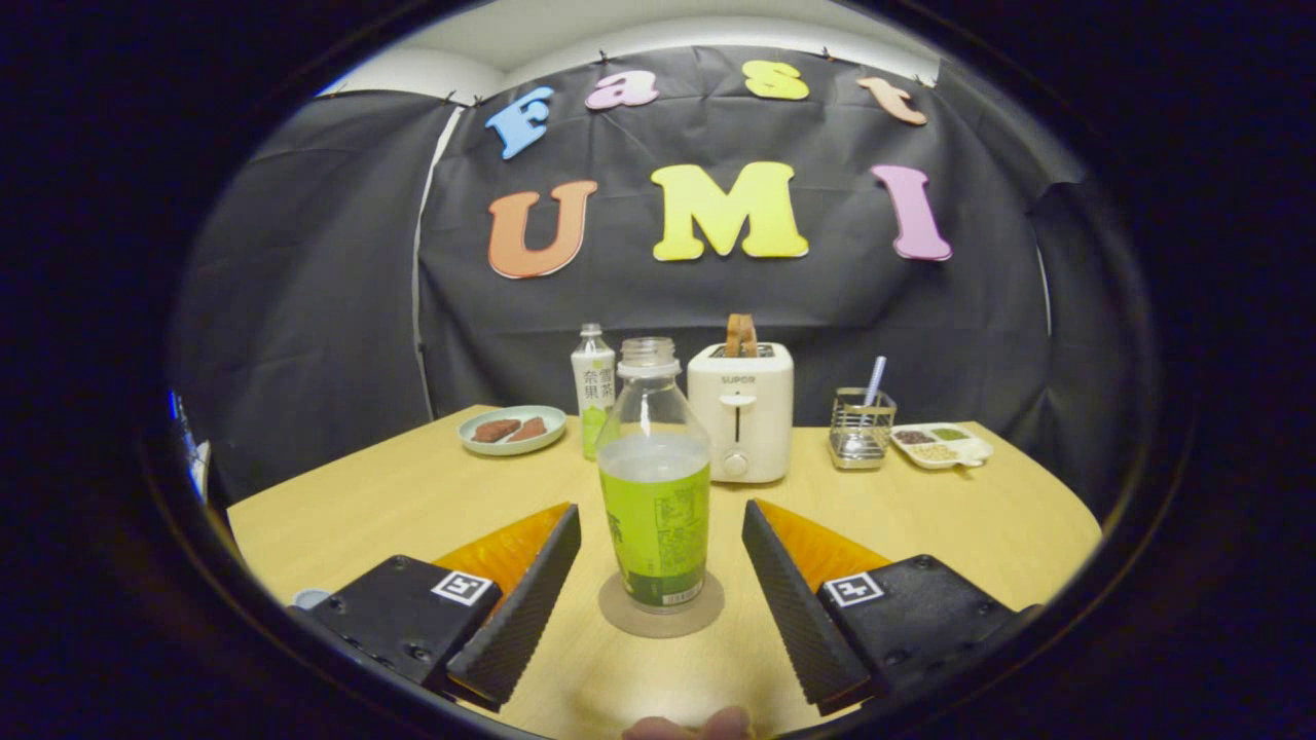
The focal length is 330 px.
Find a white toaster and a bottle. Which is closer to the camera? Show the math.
White toaster: at (742, 386), depth ≈ 36.7 cm
Bottle: at (651, 438), depth ≈ 16.3 cm
Comparison: 16.3 < 36.7
Closer: bottle
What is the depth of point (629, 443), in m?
0.163
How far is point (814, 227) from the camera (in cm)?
59.9
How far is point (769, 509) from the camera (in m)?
0.133
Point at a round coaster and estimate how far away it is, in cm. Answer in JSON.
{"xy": [628, 618], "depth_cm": 18.5}
